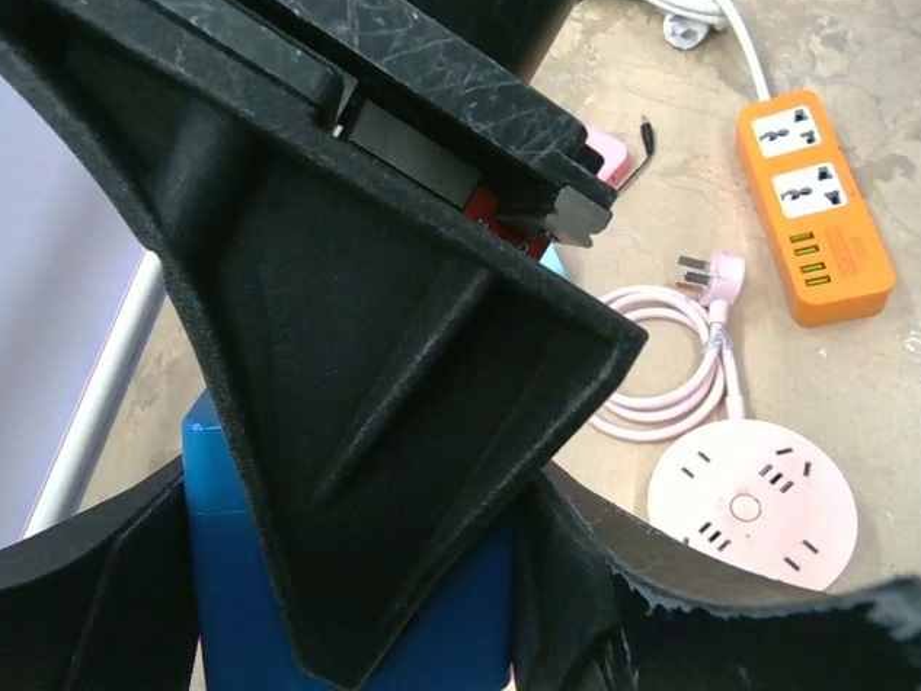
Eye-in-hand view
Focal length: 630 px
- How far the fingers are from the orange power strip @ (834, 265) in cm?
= 34.5
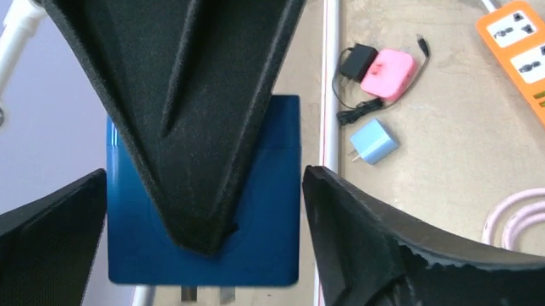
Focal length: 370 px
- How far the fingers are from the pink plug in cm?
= 40.4
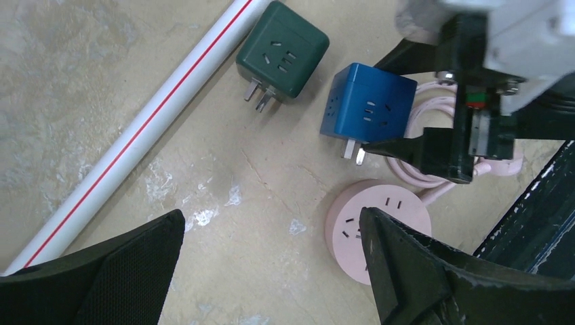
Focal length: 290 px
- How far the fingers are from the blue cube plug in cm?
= 13.6
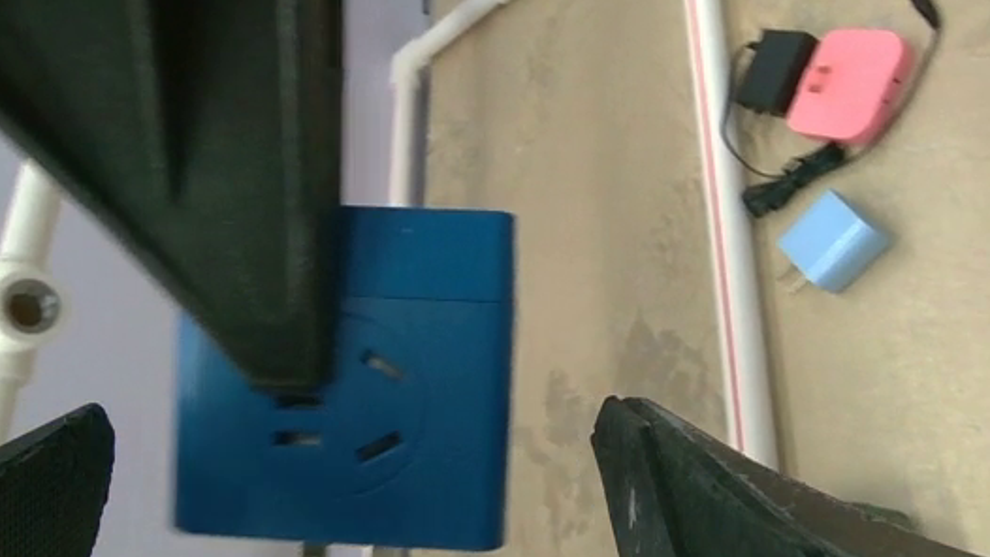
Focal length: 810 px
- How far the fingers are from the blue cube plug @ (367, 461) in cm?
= 1.5
